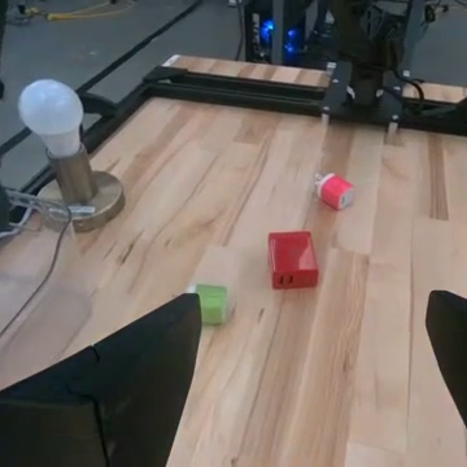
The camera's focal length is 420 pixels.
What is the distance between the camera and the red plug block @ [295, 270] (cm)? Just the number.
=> 41.9
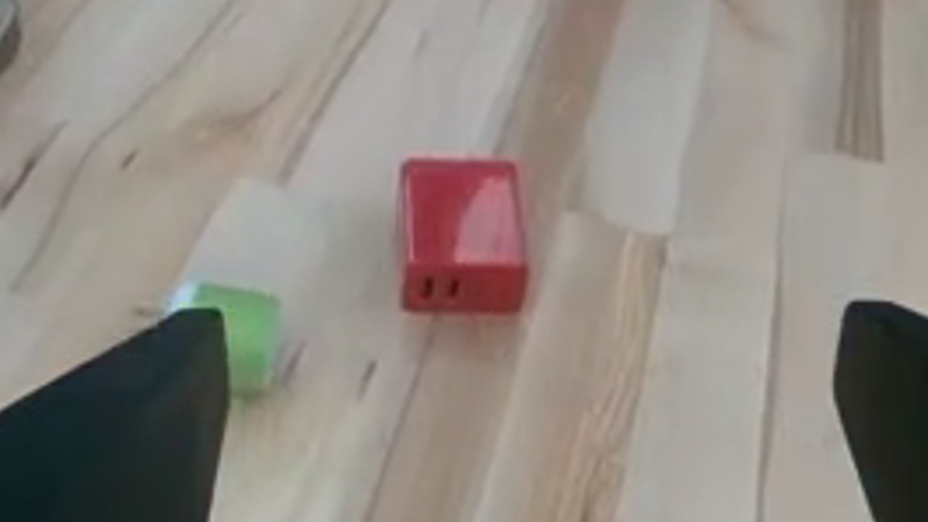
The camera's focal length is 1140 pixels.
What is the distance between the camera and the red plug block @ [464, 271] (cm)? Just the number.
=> 42.2
